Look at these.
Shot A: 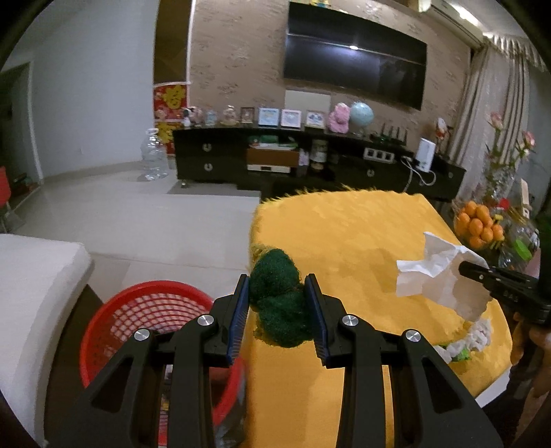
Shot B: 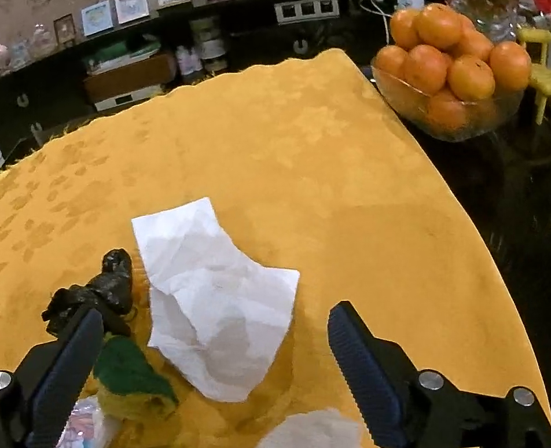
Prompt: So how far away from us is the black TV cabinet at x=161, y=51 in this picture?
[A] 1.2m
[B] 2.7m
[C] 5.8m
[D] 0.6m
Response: [A]

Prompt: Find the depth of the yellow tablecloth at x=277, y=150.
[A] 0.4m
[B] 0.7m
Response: [A]

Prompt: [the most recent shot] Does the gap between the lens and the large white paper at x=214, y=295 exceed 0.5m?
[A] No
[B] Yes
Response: [A]

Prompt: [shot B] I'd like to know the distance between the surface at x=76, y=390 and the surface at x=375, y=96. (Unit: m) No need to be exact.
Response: 0.4m

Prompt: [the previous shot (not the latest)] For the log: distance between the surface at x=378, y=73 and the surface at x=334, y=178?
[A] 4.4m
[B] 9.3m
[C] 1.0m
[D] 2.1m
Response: [C]

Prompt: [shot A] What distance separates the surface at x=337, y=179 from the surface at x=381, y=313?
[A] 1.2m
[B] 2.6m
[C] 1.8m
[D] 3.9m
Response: [A]

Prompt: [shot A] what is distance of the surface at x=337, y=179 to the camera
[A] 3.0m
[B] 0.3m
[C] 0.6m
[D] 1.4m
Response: [D]

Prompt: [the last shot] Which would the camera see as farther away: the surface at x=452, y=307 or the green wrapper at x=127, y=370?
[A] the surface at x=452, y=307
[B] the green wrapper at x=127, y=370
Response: [A]

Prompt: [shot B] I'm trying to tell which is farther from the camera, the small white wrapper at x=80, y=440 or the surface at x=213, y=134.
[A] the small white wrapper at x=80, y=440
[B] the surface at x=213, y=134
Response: [B]

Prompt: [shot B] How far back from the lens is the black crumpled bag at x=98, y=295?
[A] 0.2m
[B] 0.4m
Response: [A]

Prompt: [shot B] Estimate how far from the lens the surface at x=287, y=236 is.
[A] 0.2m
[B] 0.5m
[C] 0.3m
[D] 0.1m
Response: [C]

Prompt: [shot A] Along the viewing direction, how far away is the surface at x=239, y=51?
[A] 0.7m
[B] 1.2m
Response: [B]

